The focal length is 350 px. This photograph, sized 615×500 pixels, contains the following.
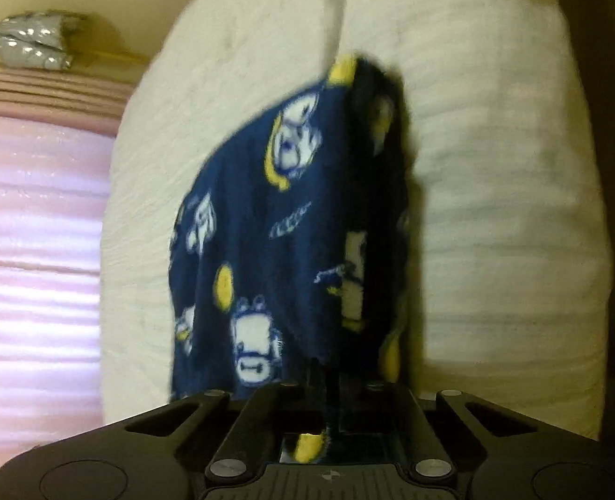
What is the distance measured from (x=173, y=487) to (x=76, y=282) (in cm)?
204.6

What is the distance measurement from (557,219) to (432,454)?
12.4 centimetres

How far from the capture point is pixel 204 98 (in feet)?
1.785

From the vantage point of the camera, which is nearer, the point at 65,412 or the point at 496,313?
the point at 496,313

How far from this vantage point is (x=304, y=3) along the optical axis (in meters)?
0.326

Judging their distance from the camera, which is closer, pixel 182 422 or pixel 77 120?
pixel 182 422

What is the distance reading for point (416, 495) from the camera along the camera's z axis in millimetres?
46

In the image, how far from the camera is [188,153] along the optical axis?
55.1cm

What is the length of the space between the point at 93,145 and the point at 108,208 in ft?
2.886

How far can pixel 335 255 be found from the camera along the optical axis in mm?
149

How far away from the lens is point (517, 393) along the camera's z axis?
12.4 cm

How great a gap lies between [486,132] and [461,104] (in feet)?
0.069

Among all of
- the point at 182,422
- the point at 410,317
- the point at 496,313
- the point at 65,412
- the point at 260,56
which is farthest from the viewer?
the point at 65,412

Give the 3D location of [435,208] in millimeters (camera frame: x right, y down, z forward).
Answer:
(63, -21, 162)

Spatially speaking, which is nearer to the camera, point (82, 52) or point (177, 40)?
point (177, 40)

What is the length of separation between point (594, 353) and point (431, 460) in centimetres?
11.2

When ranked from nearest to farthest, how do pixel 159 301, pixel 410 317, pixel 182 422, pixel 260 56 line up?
pixel 182 422, pixel 410 317, pixel 260 56, pixel 159 301

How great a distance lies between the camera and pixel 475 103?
15.2 centimetres

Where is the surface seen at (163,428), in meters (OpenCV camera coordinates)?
(-0.037, 0.044, 0.074)

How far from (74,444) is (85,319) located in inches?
79.79

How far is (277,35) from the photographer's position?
1.198 feet

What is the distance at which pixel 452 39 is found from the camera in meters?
0.164

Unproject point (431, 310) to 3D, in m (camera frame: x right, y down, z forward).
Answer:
(0.059, 0.029, 0.158)
